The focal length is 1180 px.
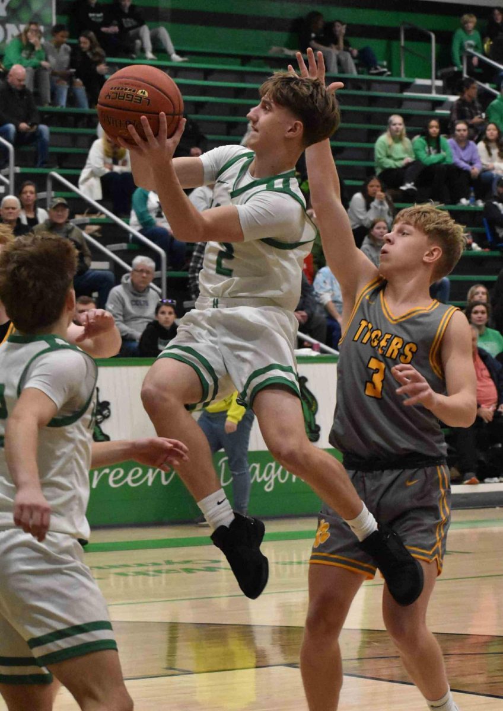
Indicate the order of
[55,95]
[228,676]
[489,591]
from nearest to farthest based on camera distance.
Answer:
1. [228,676]
2. [489,591]
3. [55,95]

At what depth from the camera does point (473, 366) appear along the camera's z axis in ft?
12.7

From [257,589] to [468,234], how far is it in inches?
506

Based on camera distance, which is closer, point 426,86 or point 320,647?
point 320,647

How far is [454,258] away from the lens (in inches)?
166

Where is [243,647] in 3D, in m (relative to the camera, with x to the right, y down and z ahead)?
(-0.04, 1.39, 5.58)

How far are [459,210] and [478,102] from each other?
14.6 feet

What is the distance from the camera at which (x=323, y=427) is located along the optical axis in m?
10.6

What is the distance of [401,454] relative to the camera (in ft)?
12.9

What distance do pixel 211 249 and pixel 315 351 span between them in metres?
7.46

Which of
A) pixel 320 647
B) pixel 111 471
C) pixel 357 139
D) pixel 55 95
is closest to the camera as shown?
pixel 320 647

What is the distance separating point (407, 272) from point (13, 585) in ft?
6.25

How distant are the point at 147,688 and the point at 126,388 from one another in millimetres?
5069

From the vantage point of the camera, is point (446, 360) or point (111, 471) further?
point (111, 471)

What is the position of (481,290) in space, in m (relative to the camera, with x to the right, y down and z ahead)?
(2.34, -0.67, 11.97)

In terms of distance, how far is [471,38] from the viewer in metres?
21.1

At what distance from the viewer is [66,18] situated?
18531 mm

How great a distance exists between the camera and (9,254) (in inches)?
119

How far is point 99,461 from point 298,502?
7.53m

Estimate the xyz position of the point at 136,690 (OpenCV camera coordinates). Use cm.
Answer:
(-47, 137, 480)

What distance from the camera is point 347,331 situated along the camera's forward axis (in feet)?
13.7

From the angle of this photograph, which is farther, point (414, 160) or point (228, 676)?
point (414, 160)

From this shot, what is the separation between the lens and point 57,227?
11258mm
